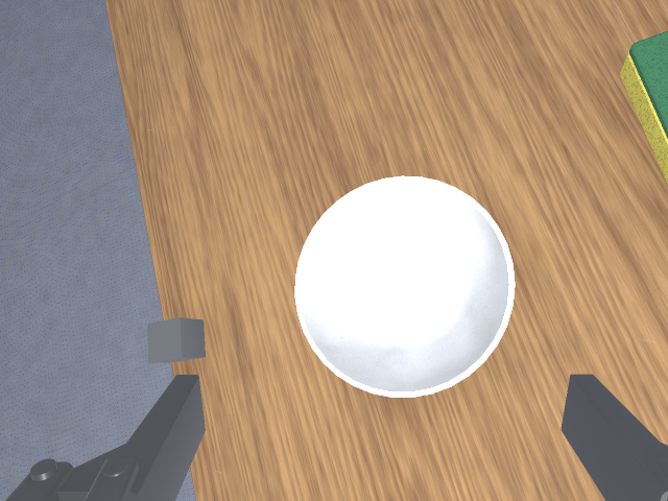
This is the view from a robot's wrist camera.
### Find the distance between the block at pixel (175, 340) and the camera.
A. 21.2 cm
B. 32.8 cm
B. 32.8 cm

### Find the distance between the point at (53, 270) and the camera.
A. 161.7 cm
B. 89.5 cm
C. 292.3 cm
A. 161.7 cm

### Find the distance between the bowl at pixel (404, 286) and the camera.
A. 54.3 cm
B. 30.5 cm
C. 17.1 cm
B. 30.5 cm

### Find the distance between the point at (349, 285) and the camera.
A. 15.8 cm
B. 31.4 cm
B. 31.4 cm

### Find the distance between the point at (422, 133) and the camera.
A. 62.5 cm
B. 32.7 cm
B. 32.7 cm

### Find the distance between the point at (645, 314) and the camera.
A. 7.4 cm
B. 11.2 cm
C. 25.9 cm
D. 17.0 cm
C. 25.9 cm

